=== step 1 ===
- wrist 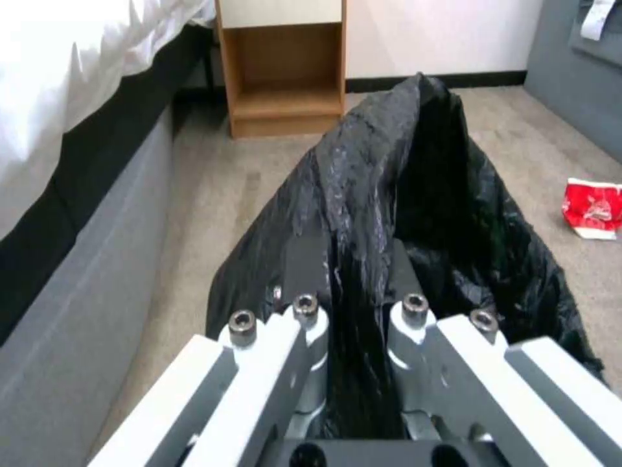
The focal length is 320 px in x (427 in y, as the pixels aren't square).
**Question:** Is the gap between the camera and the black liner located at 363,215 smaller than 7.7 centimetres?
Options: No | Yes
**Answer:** No

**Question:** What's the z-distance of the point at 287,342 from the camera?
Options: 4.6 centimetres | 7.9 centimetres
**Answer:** 7.9 centimetres

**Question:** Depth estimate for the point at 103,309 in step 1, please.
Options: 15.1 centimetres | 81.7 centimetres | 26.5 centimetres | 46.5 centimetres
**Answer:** 46.5 centimetres

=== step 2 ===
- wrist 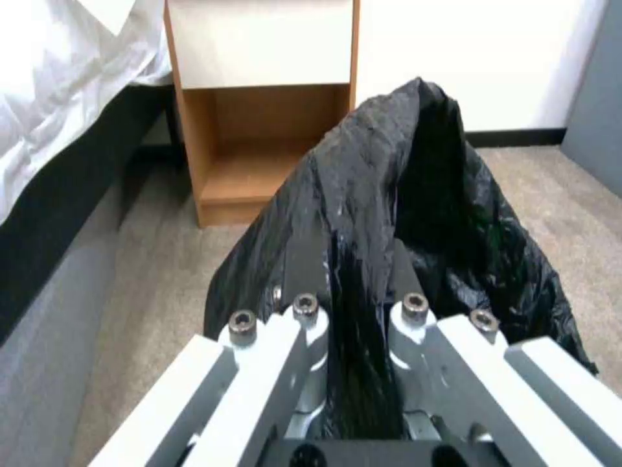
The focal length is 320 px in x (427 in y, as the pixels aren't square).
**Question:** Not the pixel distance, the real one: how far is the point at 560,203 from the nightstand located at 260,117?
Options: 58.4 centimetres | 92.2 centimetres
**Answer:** 92.2 centimetres

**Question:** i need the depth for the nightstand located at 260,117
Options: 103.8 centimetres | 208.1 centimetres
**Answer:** 103.8 centimetres

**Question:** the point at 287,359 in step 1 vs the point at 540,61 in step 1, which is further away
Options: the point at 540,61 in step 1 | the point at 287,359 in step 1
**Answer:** the point at 540,61 in step 1

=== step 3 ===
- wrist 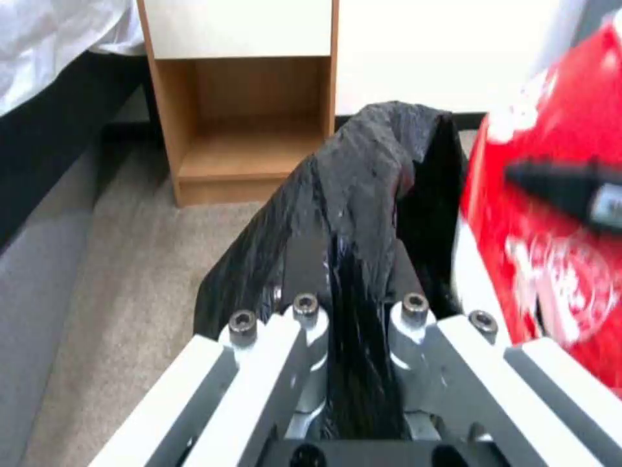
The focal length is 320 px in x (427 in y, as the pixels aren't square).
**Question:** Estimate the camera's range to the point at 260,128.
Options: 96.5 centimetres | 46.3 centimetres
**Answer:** 96.5 centimetres

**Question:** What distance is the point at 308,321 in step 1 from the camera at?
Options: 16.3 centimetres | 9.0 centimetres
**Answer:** 9.0 centimetres

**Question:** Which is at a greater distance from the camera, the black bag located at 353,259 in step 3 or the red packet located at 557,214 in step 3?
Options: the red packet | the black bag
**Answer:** the red packet

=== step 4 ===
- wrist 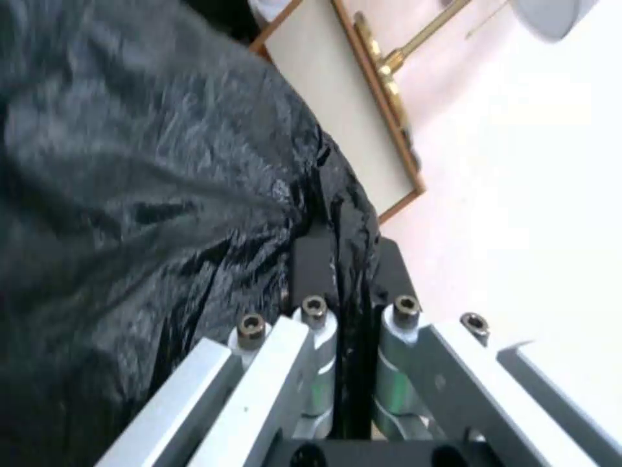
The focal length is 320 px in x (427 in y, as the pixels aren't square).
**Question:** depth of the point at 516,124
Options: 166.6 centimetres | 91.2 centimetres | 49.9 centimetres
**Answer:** 91.2 centimetres

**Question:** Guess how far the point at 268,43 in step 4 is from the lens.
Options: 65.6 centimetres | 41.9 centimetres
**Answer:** 65.6 centimetres

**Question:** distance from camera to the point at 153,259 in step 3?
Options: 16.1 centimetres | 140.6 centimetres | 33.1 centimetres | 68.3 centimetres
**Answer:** 68.3 centimetres

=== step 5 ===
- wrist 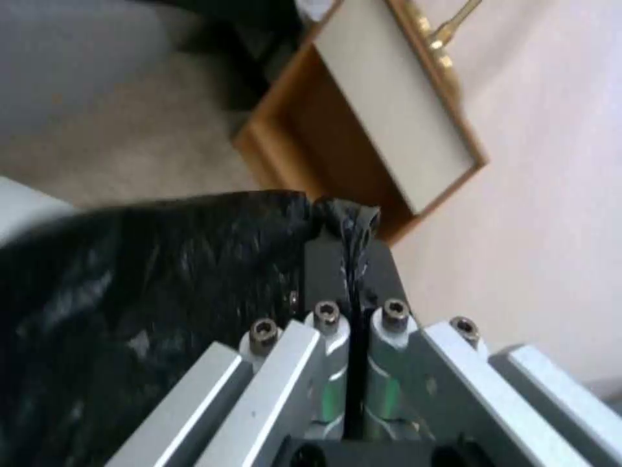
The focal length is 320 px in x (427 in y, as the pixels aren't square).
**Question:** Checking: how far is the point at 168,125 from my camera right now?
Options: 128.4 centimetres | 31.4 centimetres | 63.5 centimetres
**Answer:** 63.5 centimetres

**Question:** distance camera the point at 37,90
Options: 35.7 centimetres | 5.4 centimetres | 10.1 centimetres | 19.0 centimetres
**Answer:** 35.7 centimetres

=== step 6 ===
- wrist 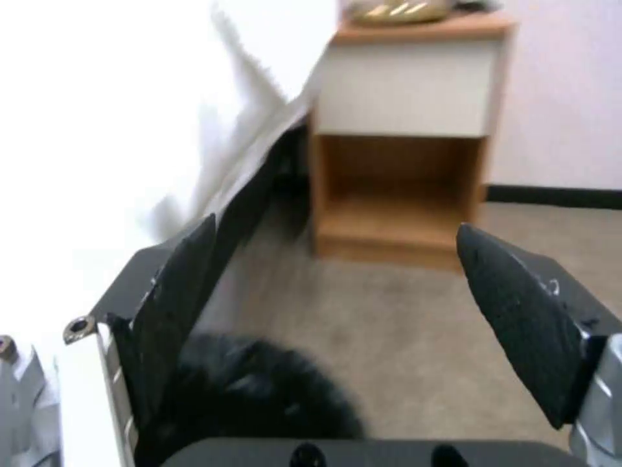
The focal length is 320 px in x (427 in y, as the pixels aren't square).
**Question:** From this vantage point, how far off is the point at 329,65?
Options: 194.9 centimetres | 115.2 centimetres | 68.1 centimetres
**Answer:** 68.1 centimetres

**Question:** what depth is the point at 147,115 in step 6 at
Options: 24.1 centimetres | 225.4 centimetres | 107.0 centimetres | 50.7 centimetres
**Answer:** 24.1 centimetres

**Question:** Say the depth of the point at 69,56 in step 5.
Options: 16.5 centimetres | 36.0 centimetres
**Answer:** 36.0 centimetres

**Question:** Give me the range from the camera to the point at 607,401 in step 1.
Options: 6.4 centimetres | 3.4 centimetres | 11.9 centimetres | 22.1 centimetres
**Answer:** 6.4 centimetres

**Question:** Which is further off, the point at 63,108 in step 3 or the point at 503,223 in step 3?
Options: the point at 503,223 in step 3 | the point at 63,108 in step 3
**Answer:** the point at 63,108 in step 3

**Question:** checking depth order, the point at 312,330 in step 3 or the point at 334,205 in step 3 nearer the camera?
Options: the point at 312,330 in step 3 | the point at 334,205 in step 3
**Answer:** the point at 312,330 in step 3

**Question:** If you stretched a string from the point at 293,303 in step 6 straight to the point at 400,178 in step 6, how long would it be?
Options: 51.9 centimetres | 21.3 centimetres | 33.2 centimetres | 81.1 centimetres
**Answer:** 51.9 centimetres

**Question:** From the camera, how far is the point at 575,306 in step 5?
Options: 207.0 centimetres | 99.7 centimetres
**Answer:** 99.7 centimetres

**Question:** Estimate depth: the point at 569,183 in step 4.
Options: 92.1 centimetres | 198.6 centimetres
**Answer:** 92.1 centimetres

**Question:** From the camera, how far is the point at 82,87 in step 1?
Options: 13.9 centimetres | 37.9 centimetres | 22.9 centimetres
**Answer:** 37.9 centimetres

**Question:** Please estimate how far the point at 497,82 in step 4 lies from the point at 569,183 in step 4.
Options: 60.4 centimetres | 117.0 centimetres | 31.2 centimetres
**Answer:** 31.2 centimetres

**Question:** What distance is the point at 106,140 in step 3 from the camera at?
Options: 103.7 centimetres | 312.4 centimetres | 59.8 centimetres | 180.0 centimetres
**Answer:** 103.7 centimetres

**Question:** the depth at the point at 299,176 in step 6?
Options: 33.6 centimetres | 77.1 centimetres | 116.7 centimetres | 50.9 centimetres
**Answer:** 116.7 centimetres

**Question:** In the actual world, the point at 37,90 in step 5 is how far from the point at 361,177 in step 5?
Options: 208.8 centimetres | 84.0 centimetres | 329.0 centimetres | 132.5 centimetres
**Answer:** 84.0 centimetres

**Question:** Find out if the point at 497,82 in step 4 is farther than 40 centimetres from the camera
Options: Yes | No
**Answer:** Yes

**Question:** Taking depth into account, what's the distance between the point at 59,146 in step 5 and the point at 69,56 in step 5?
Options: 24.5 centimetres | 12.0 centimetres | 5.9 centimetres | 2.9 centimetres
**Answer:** 12.0 centimetres

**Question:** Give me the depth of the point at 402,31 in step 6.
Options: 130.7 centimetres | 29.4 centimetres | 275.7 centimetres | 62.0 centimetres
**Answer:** 62.0 centimetres

